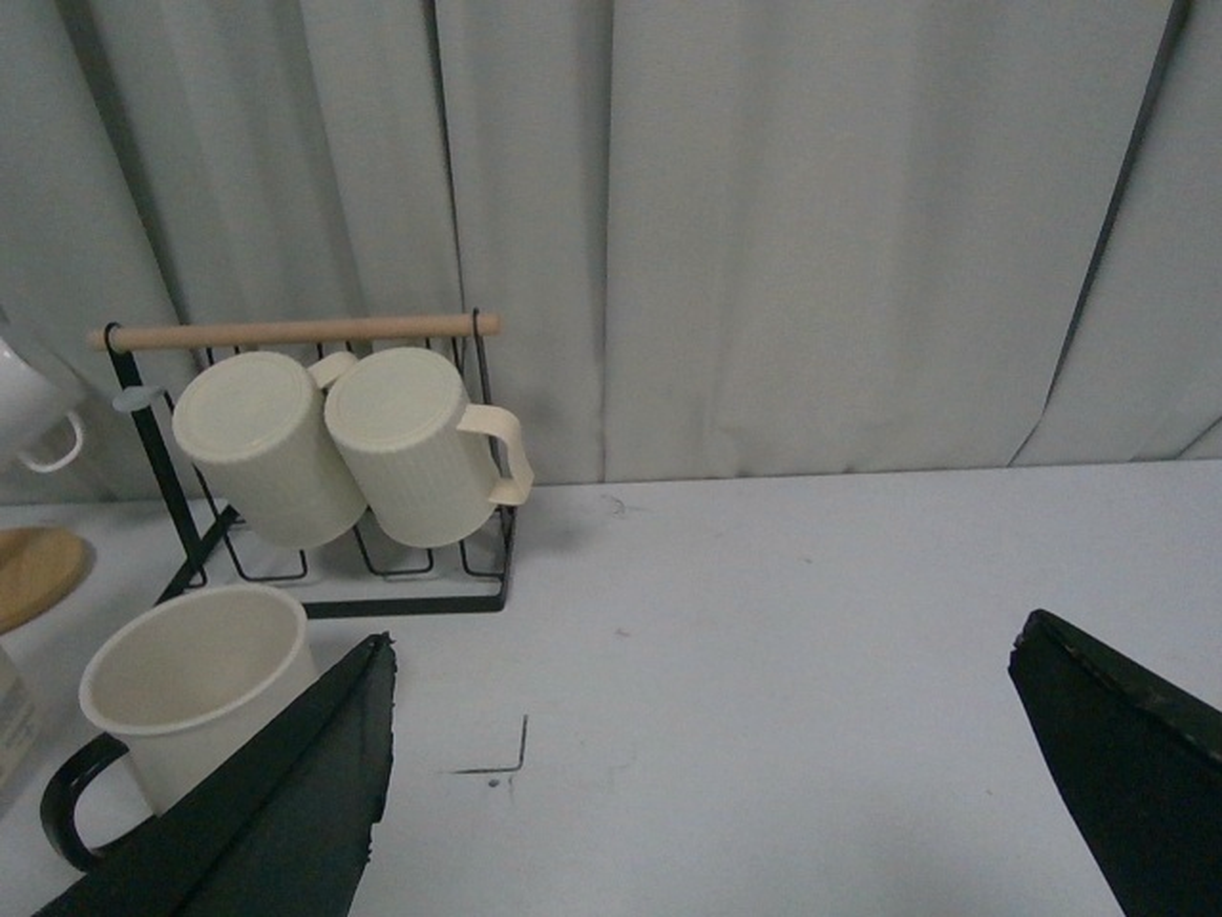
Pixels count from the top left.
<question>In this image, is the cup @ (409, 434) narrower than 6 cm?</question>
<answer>no</answer>
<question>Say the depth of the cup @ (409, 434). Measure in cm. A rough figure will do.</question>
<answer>39 cm</answer>
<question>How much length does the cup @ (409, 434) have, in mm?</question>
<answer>114 mm</answer>
